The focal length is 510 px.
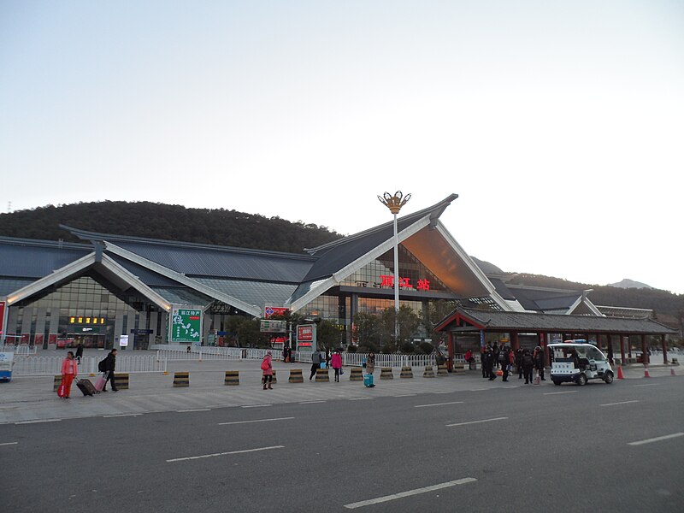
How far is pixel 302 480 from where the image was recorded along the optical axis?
7.35 meters

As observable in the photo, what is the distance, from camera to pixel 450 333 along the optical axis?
34.9 meters

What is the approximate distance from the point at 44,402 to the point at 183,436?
30.2 ft

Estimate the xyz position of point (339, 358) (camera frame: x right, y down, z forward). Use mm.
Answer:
(-159, 5429, 27250)

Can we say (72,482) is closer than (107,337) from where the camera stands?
Yes

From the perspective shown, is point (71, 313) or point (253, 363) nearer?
point (253, 363)

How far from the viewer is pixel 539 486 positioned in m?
7.01

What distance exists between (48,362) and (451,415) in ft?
76.8

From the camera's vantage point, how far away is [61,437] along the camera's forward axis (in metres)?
11.1

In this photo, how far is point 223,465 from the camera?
830cm

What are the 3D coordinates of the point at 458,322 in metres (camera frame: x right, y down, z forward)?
(7.68, 4.36, 33.75)

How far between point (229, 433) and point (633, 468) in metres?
7.83

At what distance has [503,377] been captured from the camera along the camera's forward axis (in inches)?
1077

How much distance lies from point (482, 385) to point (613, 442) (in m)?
15.6

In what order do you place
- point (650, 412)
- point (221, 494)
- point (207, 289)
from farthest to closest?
point (207, 289) → point (650, 412) → point (221, 494)

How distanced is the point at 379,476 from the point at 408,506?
53.9 inches

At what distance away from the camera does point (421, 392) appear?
2142 cm

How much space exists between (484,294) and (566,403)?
176 feet

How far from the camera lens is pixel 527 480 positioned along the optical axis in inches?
288

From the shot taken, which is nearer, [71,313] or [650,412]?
[650,412]

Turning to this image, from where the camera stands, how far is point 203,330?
2566 inches

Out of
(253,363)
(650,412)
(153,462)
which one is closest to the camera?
(153,462)

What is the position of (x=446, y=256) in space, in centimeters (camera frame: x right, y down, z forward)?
(1376, -6, 6738)
